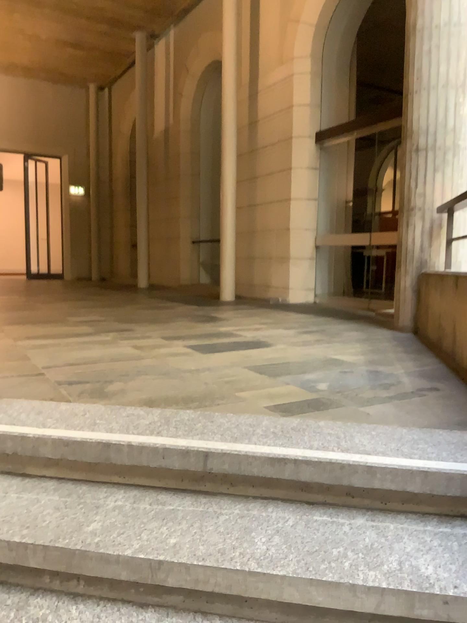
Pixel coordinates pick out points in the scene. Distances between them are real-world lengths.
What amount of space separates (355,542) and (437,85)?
3449mm

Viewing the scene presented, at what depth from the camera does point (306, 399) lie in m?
2.07

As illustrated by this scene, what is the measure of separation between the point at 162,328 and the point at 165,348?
0.81 metres

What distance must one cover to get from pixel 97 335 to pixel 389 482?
252 centimetres

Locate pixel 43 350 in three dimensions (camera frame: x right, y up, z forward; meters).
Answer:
(-1.08, -0.26, 2.97)

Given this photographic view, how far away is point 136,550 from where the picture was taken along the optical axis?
1269 mm

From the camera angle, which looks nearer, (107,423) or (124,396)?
(107,423)

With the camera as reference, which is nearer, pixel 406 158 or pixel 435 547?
pixel 435 547

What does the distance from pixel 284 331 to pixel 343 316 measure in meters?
1.10

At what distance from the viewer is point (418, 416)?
1.85 metres

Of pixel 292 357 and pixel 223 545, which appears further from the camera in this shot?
pixel 292 357

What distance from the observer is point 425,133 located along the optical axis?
12.4 ft

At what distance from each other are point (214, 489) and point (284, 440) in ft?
0.85

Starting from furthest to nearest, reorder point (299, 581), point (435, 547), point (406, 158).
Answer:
point (406, 158), point (435, 547), point (299, 581)

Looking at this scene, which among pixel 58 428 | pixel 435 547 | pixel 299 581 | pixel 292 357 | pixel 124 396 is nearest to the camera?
pixel 299 581

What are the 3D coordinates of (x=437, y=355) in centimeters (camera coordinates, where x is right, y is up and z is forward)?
(119, -29, 302)

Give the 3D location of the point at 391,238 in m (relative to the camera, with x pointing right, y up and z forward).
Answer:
(1.33, 0.55, 4.36)

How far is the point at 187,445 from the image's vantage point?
1562mm

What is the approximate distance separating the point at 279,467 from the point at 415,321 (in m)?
2.54

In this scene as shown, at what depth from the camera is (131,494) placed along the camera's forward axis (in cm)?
154

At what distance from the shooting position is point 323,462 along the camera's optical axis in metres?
1.46

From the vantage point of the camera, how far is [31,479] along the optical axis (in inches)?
65.3

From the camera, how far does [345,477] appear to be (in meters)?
1.46
